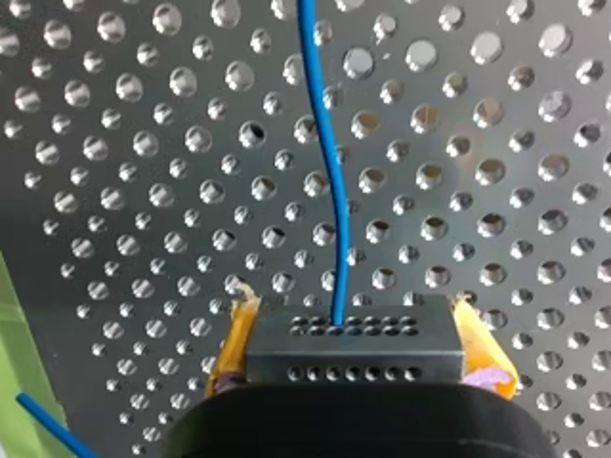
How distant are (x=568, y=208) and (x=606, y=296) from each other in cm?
3.8

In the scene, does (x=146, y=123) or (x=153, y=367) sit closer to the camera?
(x=146, y=123)

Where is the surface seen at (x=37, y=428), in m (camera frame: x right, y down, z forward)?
(-0.133, 0.099, 0.293)

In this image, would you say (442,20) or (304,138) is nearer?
(442,20)

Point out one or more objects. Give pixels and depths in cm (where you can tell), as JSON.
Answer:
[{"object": "thin blue cable", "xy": [337, 174]}, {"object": "black connector block", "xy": [358, 353], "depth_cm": 10.6}]

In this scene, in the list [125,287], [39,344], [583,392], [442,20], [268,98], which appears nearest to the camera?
[442,20]

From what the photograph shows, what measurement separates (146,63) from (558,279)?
0.535 ft

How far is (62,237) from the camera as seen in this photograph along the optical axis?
0.782 feet

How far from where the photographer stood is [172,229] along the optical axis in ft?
0.74

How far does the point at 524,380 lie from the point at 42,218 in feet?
0.67

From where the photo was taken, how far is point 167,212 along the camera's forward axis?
22.4cm

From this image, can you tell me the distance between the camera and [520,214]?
0.20m

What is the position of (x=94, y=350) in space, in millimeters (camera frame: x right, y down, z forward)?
(-93, 54, 262)

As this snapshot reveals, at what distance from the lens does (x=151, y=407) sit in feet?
0.89

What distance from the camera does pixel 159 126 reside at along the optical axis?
20.9 centimetres

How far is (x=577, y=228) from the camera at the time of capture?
193mm

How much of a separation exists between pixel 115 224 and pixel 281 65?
93 millimetres

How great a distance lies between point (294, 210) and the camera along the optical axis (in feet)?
0.70
